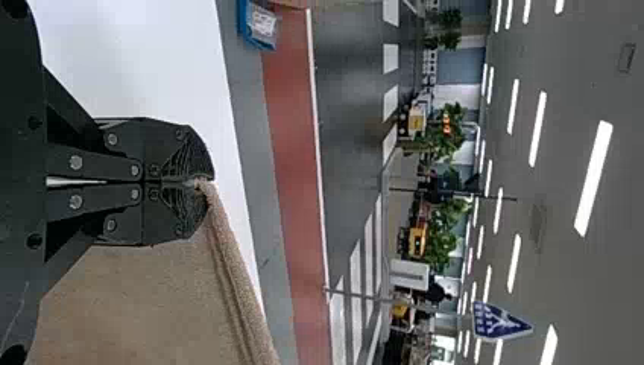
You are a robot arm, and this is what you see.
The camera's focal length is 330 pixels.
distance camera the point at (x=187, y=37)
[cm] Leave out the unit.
45
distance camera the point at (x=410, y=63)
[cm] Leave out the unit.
994
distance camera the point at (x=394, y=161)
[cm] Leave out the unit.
794
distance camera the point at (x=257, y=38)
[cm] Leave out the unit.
192
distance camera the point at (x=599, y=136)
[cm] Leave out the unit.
343
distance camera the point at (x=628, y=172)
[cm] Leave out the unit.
293
